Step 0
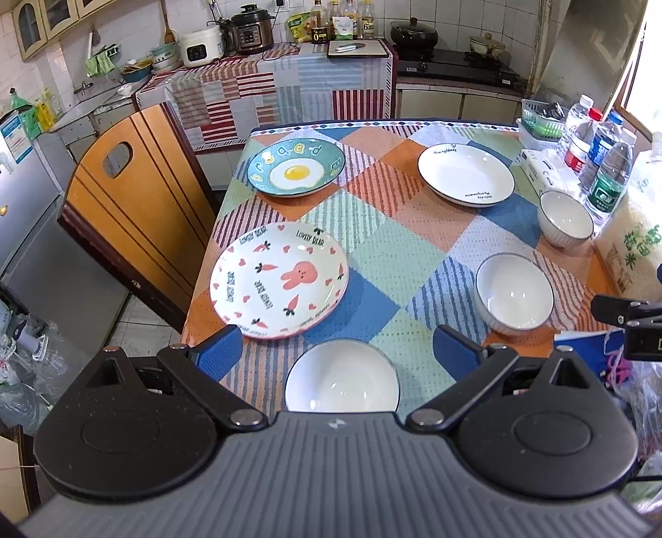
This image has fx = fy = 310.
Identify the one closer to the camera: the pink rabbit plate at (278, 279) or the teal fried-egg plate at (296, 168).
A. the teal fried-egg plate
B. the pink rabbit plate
B.
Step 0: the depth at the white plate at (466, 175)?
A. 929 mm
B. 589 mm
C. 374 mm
B.
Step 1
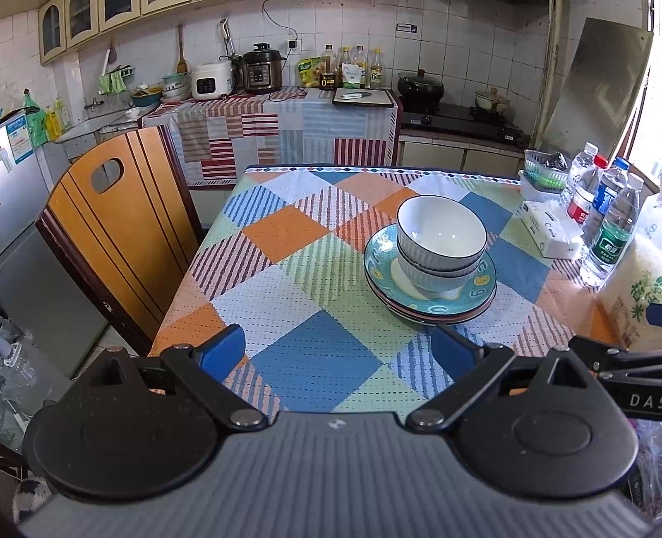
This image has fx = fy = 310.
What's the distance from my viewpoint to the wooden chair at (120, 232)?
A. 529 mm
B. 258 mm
A.
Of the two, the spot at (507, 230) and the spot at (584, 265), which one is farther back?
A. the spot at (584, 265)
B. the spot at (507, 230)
B.
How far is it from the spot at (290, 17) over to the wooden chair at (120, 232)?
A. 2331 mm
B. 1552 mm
B.
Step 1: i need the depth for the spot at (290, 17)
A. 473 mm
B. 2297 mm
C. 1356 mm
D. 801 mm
C.
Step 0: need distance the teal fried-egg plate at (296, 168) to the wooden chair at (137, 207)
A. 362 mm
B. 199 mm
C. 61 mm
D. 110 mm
A.
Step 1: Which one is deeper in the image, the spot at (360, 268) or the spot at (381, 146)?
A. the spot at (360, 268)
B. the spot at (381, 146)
B.
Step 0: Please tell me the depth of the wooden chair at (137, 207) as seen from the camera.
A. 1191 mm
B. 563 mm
B.
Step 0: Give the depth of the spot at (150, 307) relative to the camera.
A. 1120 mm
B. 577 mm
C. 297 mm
B.
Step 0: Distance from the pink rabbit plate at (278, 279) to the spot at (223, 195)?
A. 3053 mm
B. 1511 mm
B.
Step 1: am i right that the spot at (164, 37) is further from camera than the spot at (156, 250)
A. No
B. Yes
B.
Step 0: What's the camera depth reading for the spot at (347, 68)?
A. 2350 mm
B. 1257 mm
B.
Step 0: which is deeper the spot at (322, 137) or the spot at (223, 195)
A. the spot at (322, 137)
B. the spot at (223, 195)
B.
